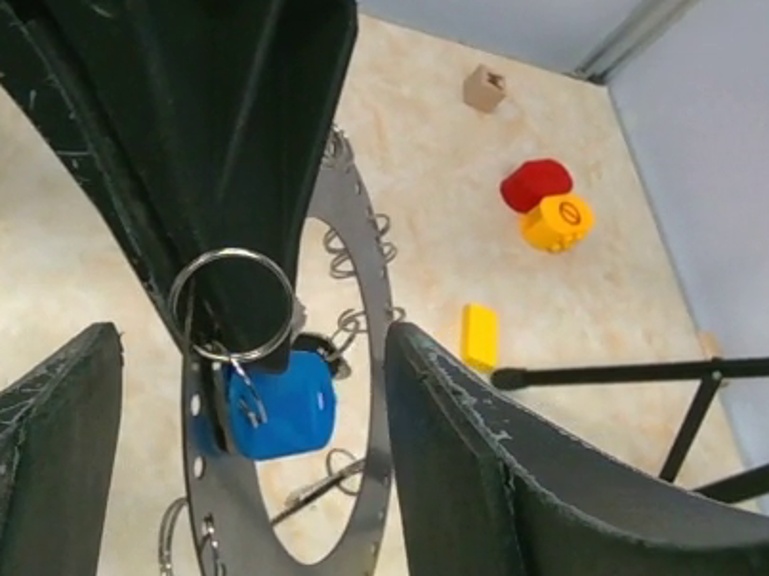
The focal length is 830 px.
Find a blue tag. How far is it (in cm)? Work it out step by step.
Pixel: (283, 401)
Opposite edges: (275, 372), (291, 455)
Span in pixels = sqrt((291 - 275)^2 + (455 - 372)^2) = 85 px
True span: about 1.8 cm
Distance from the camera = focal length * true span / span in pixels = 830 * 1.8 / 85 = 17.6 cm
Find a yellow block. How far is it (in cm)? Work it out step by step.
Pixel: (558, 220)
Opposite edges: (530, 243), (585, 202)
Span in pixels = sqrt((585 - 530)^2 + (243 - 202)^2) = 69 px
True span: about 6.4 cm
Distance from the camera = focal length * true span / span in pixels = 830 * 6.4 / 69 = 77.0 cm
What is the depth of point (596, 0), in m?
0.898
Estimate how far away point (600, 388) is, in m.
0.686
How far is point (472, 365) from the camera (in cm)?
63.9
